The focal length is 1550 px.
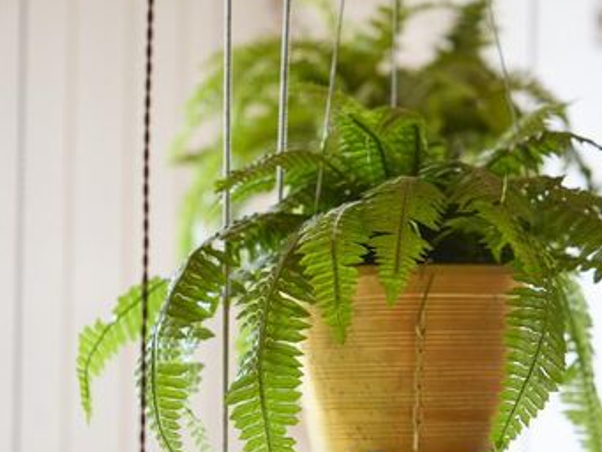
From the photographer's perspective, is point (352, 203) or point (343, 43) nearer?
point (352, 203)

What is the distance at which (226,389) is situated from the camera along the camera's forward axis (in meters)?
1.37

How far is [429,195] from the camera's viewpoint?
138cm

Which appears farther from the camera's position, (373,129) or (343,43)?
(343,43)

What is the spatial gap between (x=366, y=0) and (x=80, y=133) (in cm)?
77

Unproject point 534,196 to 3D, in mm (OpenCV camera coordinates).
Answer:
(221, -28, 1481)

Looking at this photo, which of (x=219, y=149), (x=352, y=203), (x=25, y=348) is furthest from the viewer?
(x=25, y=348)

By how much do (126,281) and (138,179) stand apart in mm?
221

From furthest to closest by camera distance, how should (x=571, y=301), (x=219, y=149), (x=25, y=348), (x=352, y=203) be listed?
(x=25, y=348)
(x=219, y=149)
(x=571, y=301)
(x=352, y=203)

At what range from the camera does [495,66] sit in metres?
2.86

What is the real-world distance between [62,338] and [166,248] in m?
0.37

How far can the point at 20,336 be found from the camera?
3115 mm

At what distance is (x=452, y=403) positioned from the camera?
1488mm

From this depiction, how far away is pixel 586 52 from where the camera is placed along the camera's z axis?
10.1ft

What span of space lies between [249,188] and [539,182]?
1.00ft

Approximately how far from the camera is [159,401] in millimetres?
1373

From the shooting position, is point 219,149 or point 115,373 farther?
point 115,373

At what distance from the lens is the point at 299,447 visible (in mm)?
3436

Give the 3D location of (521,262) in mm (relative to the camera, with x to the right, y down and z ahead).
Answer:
(198, 32, 1401)

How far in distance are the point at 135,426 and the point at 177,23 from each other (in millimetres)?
907

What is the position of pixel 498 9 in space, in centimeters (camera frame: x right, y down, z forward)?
(42, -46, 331)

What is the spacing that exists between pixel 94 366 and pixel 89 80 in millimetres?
1766

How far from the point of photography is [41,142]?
321 centimetres
